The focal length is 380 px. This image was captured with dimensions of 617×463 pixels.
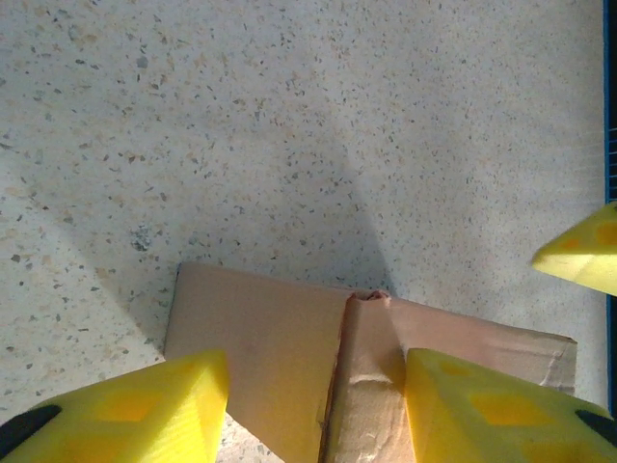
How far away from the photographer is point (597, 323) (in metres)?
0.523

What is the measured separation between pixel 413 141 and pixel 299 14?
0.112m

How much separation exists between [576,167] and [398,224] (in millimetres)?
367

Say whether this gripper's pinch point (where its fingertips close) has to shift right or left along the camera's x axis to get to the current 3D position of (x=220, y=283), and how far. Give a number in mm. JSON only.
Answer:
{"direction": "left", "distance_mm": 32}

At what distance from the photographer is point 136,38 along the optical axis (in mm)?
149

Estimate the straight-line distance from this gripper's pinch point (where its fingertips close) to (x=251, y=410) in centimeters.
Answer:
2.5

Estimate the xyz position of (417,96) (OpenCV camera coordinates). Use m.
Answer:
(0.077, -0.095, 0.264)

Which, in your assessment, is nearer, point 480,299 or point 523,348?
point 523,348

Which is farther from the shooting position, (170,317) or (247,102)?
(247,102)

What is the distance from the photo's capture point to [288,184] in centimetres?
19.5

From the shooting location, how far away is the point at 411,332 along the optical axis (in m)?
0.094

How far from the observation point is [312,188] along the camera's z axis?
205mm

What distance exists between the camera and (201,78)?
165mm

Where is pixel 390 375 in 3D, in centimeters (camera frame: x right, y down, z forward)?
(2.0, 3.5, 8.9)

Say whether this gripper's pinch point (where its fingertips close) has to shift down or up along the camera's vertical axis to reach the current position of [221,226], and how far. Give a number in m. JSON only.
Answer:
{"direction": "up", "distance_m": 0.036}

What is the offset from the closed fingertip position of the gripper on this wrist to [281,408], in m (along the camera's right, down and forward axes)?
(-0.008, 0.010, 0.001)

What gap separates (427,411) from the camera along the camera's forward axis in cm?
7.6

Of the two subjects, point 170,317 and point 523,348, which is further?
point 170,317

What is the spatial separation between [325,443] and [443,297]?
0.737ft

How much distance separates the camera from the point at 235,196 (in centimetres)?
17.6

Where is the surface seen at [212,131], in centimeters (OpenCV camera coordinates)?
(-4.3, -4.5, 16.9)

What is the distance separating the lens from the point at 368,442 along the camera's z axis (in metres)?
0.087

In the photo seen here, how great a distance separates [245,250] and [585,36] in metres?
0.578

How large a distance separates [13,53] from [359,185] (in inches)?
6.62

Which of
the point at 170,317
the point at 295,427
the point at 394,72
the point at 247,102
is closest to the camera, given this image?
the point at 295,427

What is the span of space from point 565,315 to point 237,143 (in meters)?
0.458

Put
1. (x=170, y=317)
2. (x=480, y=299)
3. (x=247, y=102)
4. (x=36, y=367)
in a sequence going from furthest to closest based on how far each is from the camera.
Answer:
(x=480, y=299), (x=247, y=102), (x=170, y=317), (x=36, y=367)
